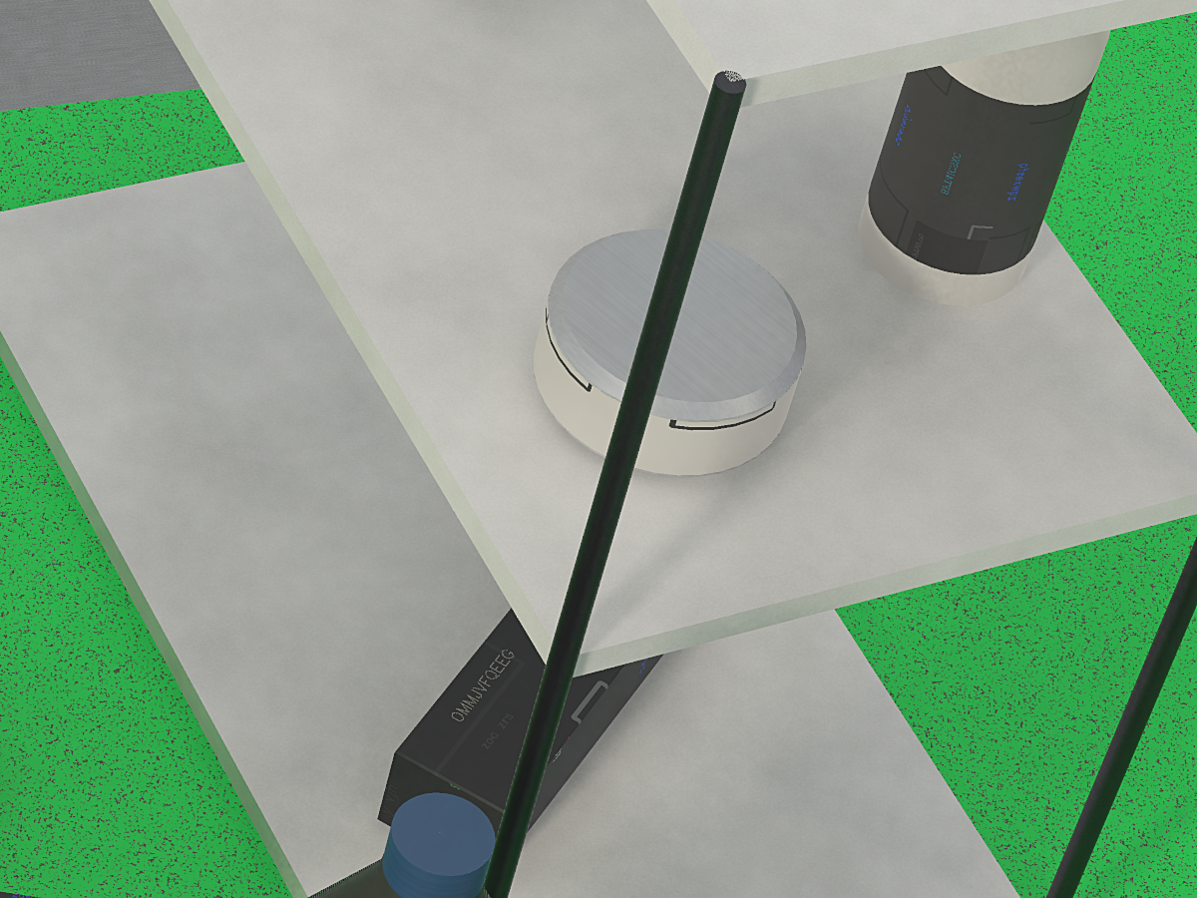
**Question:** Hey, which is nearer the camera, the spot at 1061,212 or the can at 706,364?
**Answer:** Between the spot at 1061,212 and the can at 706,364, the one closer to the camera is the can at 706,364.

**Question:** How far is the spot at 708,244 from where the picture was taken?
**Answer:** The distance from the camera to the spot at 708,244 comes out to 5.4 ft.

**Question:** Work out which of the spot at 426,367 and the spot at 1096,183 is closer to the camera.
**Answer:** Comparing how far the spot at 426,367 and the spot at 1096,183 are from the camera, the nearer is the spot at 426,367.

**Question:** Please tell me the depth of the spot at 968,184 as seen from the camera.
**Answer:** Along the camera's viewing axis, the spot at 968,184 is 5.5 ft out.

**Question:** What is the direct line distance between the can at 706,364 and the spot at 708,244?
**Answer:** The distance from the can at 706,364 to the spot at 708,244 is 0.2 ft.

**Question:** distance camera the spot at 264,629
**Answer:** The depth of the spot at 264,629 is 6.2 ft.

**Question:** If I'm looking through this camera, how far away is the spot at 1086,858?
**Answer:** The camera depth at the spot at 1086,858 is 6.0 ft.

